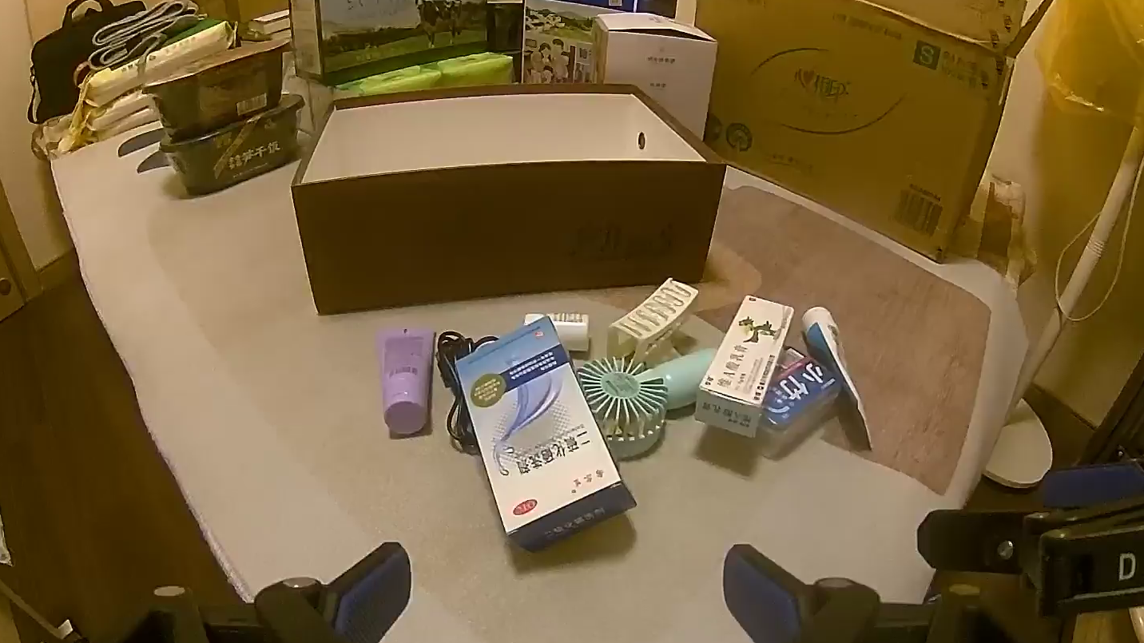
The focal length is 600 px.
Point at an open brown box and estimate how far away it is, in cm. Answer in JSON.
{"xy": [502, 236], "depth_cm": 45.4}
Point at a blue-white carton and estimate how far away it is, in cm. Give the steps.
Pixel: (538, 432)
Edges: (482, 460), (591, 411)
Apparent span = sqrt((591 - 482)^2 + (460 - 411)^2) = 120 px
Actual span: about 6.4 cm
Depth = focal length * actual span / apparent span = 600 * 6.4 / 120 = 32.0 cm
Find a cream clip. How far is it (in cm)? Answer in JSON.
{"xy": [653, 321], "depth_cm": 41.6}
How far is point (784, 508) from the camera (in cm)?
35.9
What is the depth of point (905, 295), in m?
0.552
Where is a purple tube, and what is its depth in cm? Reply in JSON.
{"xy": [406, 380], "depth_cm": 38.1}
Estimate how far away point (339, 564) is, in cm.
31.3
